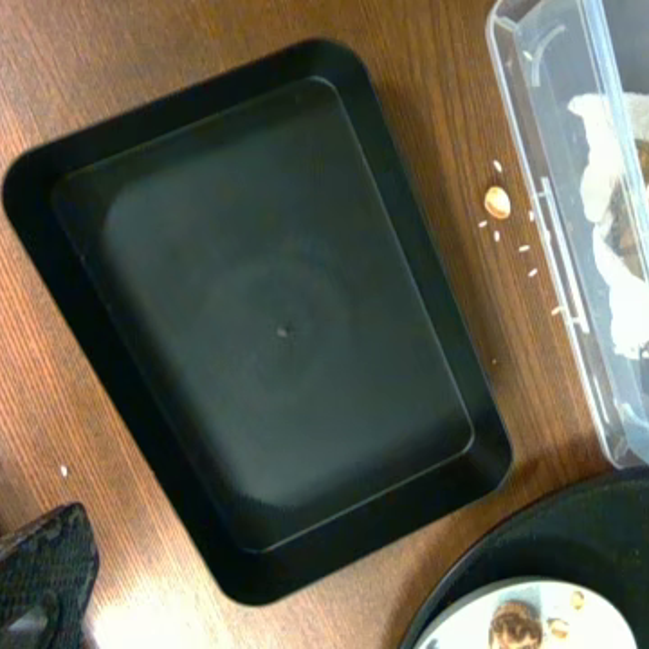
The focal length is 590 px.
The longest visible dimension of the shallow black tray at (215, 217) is 11.1 inches.
